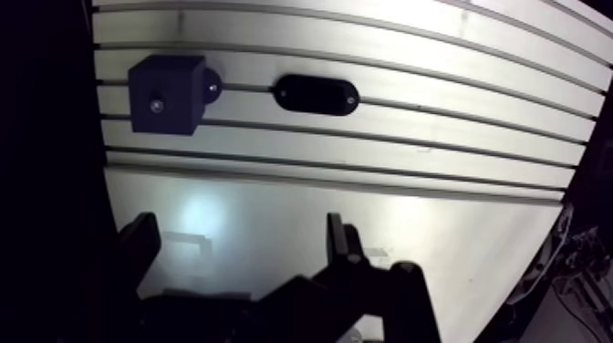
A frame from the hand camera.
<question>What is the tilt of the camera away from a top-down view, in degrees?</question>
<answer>29</answer>
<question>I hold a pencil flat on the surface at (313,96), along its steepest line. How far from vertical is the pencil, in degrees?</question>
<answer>79</answer>
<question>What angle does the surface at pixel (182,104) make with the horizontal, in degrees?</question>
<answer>3</answer>
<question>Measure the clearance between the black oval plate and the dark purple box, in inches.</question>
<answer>3.2</answer>
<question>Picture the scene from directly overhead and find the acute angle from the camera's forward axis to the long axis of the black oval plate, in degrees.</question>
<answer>79</answer>
